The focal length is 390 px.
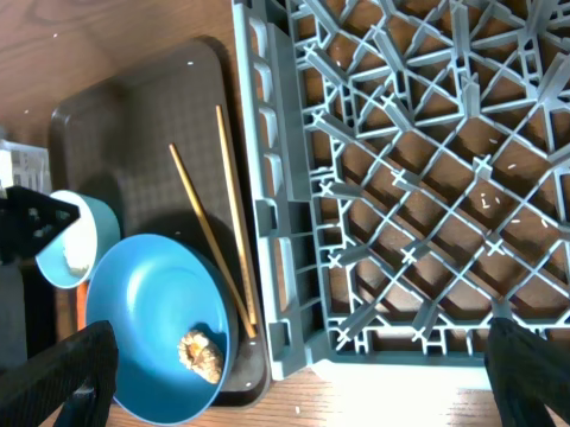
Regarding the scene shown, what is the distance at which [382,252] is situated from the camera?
0.351m

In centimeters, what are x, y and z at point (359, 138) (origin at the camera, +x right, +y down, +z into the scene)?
(6.8, -6.9, 34.9)

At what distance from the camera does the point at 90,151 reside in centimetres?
52.7

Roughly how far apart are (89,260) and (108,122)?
7.09 inches

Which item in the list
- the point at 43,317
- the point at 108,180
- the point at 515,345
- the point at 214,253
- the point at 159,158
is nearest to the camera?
the point at 515,345

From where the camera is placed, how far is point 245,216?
41.9 cm

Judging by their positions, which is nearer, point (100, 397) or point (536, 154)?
point (100, 397)

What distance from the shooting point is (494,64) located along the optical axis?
292 millimetres

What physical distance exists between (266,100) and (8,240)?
0.824 ft

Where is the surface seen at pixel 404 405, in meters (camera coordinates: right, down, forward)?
(0.110, 0.176, 0.347)

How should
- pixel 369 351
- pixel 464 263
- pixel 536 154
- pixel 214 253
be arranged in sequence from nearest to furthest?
pixel 536 154 < pixel 464 263 < pixel 369 351 < pixel 214 253

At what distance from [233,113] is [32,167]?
300 mm

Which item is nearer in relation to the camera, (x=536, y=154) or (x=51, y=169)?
(x=536, y=154)

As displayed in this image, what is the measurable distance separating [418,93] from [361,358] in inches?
9.47

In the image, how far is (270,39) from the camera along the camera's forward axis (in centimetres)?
34.1

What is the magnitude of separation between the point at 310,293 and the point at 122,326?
254 millimetres

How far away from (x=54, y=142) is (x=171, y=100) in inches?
8.22

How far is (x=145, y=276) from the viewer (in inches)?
18.47

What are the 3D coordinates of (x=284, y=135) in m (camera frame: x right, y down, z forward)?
(0.000, -0.069, 0.340)

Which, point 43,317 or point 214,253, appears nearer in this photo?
point 214,253

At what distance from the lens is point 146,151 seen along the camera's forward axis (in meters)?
0.481

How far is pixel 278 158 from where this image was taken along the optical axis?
12.93 inches

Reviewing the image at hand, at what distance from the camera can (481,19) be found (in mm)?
297
